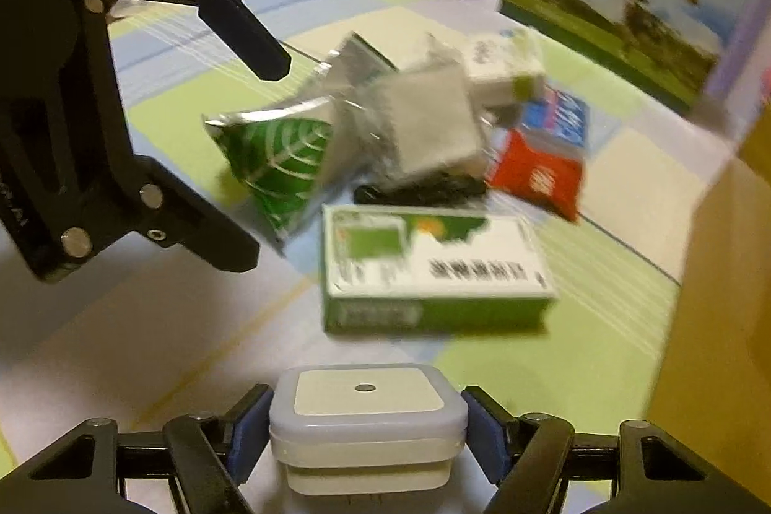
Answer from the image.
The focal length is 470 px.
**From the middle of the image, which direction, right or left, should a sideways sweep go so that it reaches the border having never met the red packet @ (x=539, y=175)?
1. left
2. right**
1

**Going sideways from the left border of the picture to the white plug-in night light, would the path cross the red packet @ (x=539, y=175)'s horizontal position?
1. no
2. yes**
1

